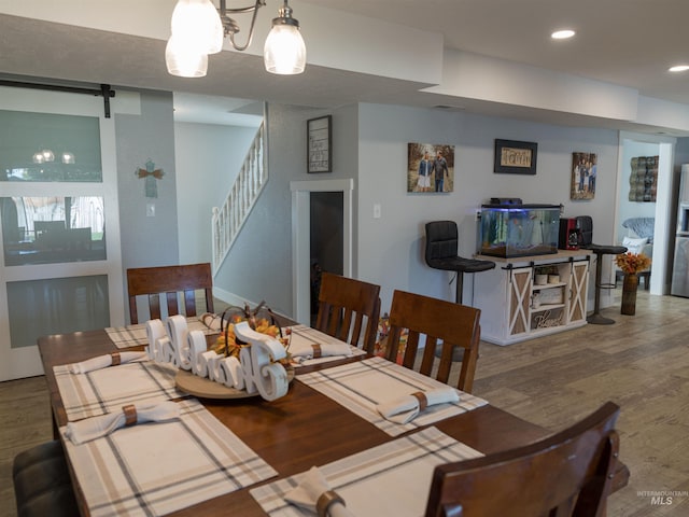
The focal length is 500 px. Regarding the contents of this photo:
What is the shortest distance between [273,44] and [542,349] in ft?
12.3

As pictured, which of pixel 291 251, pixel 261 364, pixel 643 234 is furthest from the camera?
pixel 643 234

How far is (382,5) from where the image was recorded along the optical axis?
103 inches

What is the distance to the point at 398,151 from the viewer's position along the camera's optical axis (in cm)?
404

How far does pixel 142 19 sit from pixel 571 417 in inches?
122

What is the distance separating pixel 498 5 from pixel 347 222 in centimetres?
185

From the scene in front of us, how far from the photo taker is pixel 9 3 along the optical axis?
192 cm

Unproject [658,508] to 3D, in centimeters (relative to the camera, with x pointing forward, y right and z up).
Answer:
(215, 134, -107)

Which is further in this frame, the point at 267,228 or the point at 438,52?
the point at 267,228

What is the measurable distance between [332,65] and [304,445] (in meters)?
2.14

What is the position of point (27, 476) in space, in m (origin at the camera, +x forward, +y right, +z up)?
(1.48, -0.93, -0.64)

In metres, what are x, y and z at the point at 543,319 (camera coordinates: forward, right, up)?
(4.84, 1.91, -0.58)

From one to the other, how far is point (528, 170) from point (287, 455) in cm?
448

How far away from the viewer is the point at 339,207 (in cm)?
522

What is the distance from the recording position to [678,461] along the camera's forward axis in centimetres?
254

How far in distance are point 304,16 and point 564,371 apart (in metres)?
3.06

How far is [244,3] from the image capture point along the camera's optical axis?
96.3 inches

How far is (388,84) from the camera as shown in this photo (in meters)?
3.13

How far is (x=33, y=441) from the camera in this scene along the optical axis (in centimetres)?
268

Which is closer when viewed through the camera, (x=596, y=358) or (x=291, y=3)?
(x=291, y=3)

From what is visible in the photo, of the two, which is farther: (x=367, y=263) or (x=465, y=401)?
(x=367, y=263)

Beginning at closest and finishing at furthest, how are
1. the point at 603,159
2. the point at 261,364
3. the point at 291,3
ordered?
1. the point at 261,364
2. the point at 291,3
3. the point at 603,159

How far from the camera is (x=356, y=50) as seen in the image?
279cm
